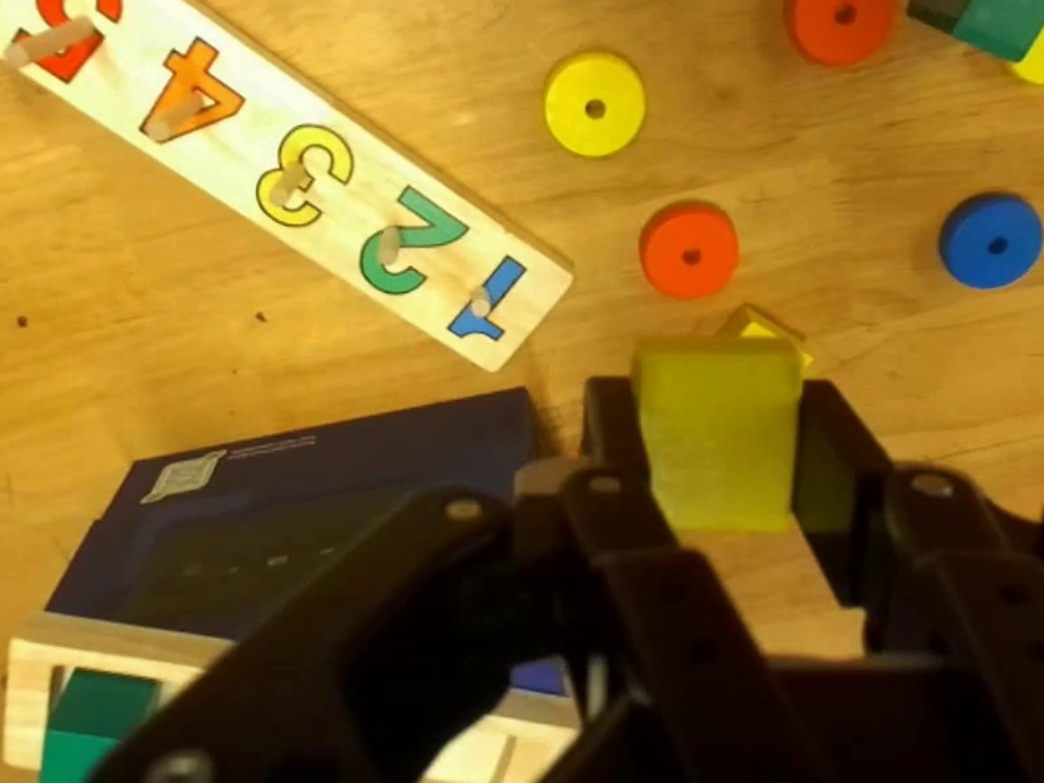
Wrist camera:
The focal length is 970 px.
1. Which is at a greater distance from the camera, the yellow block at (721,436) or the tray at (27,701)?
the tray
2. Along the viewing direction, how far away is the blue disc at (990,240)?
37.6 centimeters
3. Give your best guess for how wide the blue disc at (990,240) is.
4.1 centimeters
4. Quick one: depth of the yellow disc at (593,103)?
35.0 centimeters
